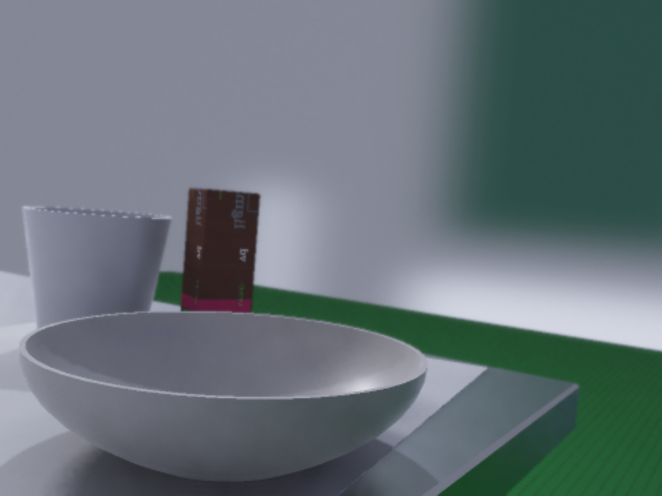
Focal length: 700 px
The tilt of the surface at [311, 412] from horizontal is 80°.
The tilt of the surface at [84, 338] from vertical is 19°.
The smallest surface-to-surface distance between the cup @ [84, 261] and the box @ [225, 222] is 0.4 in.
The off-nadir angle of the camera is 87°.
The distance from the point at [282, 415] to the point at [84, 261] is 8.7 in.
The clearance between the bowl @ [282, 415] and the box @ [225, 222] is 2.6 in.
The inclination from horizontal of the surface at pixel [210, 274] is 90°.
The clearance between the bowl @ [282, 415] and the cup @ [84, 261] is 3.1 in.
